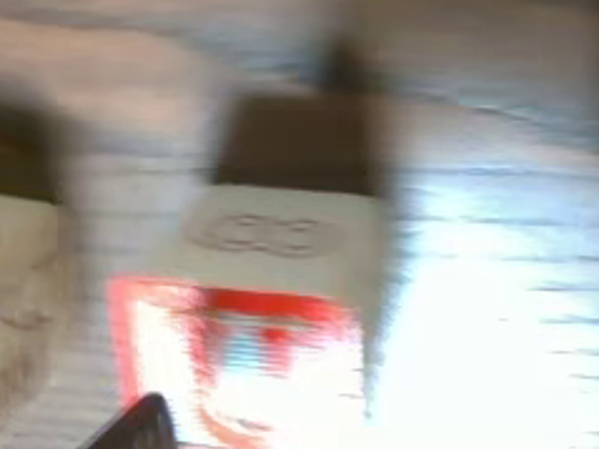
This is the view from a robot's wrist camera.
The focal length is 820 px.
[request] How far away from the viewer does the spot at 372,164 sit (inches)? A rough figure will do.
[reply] 5 in
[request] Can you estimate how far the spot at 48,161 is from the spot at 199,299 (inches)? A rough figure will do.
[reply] 2 in
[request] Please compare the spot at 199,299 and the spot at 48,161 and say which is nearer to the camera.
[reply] The spot at 199,299
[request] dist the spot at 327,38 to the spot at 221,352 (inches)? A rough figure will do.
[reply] 2 in
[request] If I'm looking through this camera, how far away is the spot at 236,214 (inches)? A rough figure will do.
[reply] 5 in
